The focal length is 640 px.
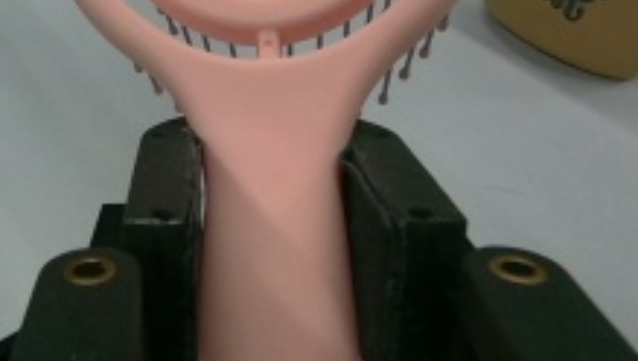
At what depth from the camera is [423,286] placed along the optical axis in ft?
0.251

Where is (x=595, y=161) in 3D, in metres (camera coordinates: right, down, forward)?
(0.095, -0.007, 0.242)

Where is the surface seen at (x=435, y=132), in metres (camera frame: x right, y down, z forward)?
(0.043, -0.019, 0.252)

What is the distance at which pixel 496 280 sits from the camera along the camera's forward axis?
0.072m

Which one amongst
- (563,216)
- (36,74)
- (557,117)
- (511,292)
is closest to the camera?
(511,292)

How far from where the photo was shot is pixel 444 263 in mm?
76

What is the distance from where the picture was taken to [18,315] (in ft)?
0.664

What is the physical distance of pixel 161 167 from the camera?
3.28 inches

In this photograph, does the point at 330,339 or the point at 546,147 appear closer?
the point at 330,339

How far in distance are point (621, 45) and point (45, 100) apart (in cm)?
23.3

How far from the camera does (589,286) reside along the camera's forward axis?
0.212 meters

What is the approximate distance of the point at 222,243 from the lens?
84 mm

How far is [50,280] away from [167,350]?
1.8cm

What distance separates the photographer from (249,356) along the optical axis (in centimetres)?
8.2

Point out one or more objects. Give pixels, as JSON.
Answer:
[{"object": "brush", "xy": [278, 1]}]

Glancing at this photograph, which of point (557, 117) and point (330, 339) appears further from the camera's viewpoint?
point (557, 117)

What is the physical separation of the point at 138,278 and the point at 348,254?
0.107ft
